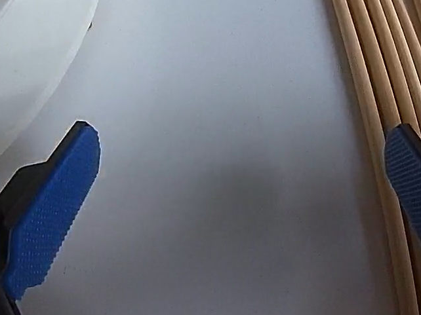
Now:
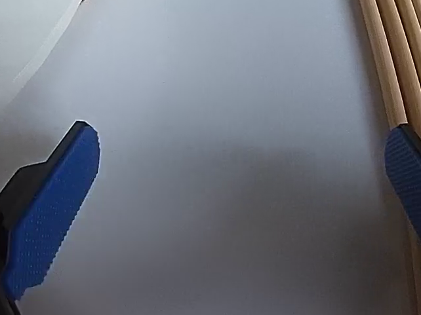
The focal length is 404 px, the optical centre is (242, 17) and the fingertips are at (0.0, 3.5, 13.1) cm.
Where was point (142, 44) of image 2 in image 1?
[142, 63]
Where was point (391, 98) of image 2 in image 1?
[366, 105]
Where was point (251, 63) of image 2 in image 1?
[239, 78]
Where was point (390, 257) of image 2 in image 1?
[371, 250]
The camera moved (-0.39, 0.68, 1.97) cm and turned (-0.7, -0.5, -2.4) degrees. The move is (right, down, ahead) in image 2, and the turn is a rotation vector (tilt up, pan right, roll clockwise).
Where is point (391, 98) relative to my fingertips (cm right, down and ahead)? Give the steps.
In image 1: (366, 105)
Lens distortion: too large to triangulate
Estimated depth ~ 14.5 cm
Right of the camera ~ 5.7 cm
Down from the camera ~ 3.1 cm
Offset = (right, down, depth) - fingertips = (5.7, 3.1, 14.5) - (0.0, 3.5, 13.1) = (5.7, -0.4, 1.4) cm
If I closed now, would that point be between the fingertips? no
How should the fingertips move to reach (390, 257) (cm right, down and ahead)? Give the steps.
In image 1: (371, 250)
Lens distortion: too large to triangulate
Estimated depth ~ 11.6 cm
Right of the camera ~ 5.2 cm
Down from the camera ~ 8.4 cm
Offset = (right, down, depth) - fingertips = (5.2, 8.4, 11.6) - (0.0, 3.5, 13.1) = (5.2, 4.9, -1.5) cm
If I closed now, would that point be between the fingertips? no
